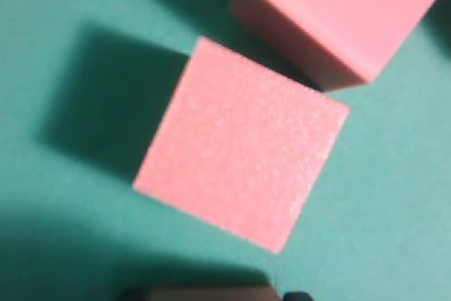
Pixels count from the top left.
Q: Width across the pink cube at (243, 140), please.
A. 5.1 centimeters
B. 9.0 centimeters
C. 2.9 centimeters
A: C.
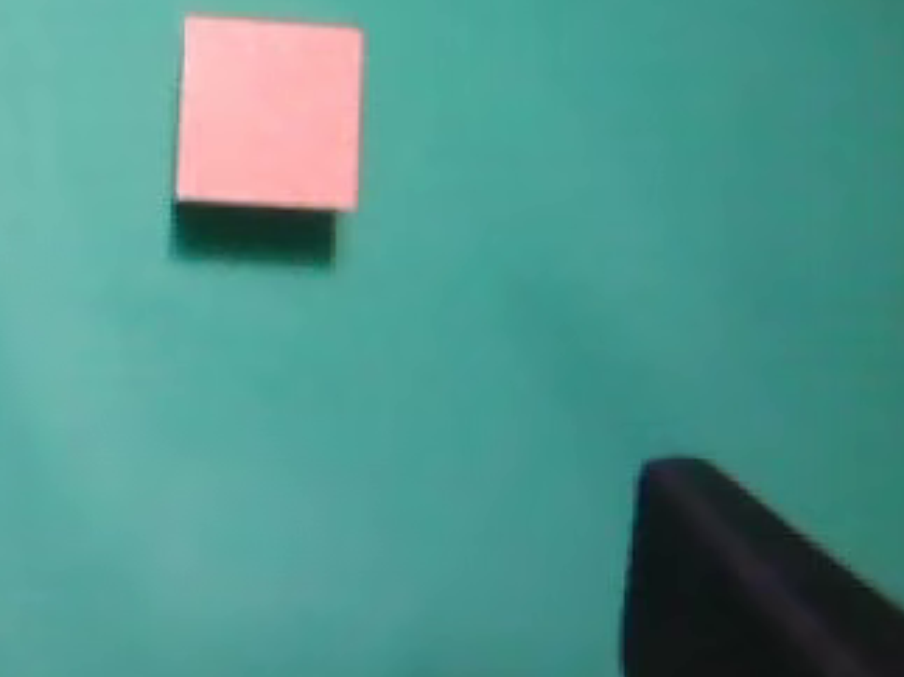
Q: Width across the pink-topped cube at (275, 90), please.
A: 3.1 centimeters
